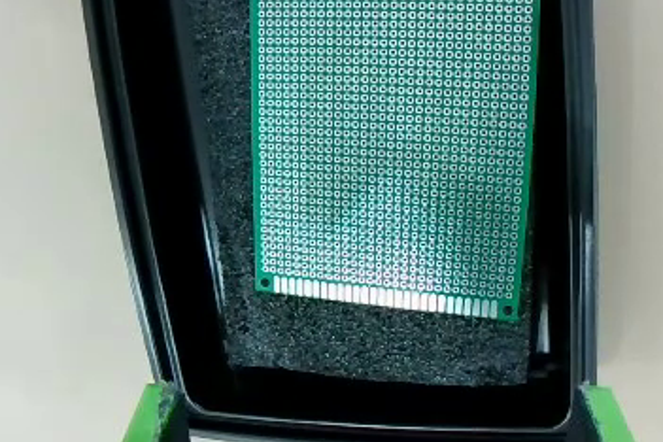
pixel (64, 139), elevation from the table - 0 inches
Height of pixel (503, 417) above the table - 1 inch
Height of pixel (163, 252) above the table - 1 inch
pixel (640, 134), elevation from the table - 0 inches
